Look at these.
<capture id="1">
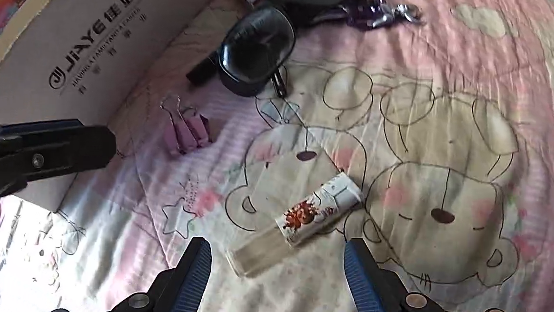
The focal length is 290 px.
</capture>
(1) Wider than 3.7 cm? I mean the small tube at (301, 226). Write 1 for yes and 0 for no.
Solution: 0
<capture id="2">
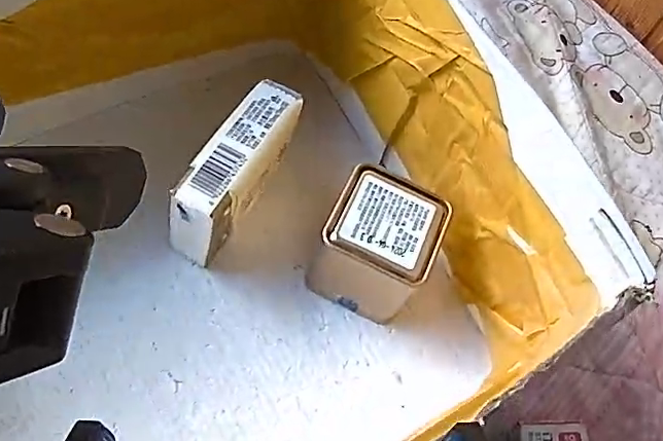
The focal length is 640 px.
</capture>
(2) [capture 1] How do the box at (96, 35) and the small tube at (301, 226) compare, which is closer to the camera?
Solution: The small tube, it seems.
